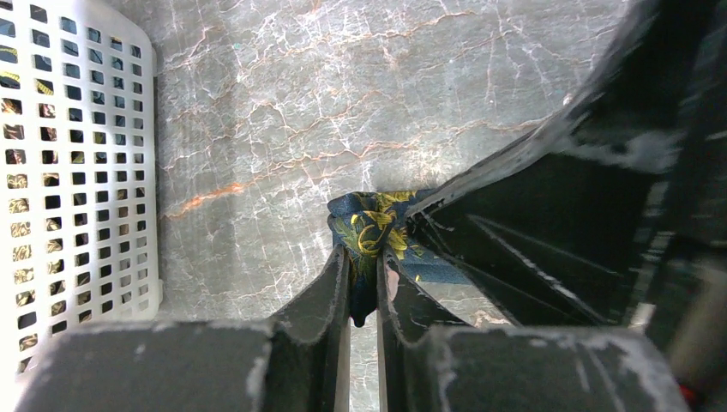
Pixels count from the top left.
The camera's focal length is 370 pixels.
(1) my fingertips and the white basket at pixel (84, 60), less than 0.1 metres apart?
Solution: No
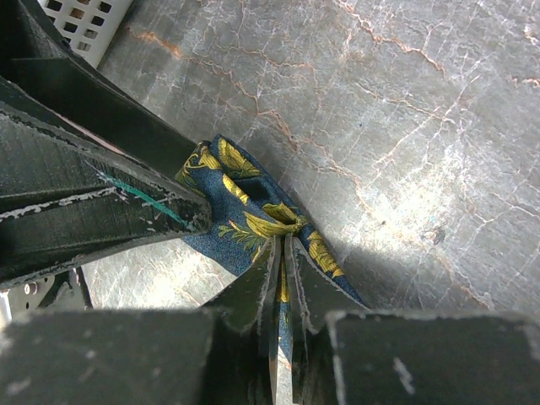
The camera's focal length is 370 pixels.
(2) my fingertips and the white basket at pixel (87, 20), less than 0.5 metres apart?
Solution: Yes
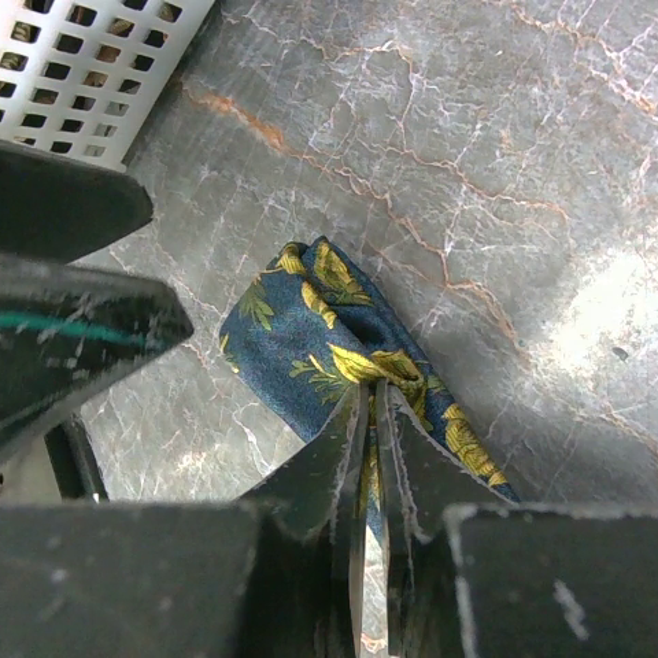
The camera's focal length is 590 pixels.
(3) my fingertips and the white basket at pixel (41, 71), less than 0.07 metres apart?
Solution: No
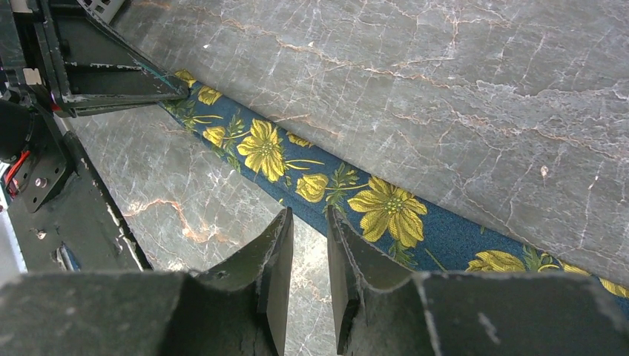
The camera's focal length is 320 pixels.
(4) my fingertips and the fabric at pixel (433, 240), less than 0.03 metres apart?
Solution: No
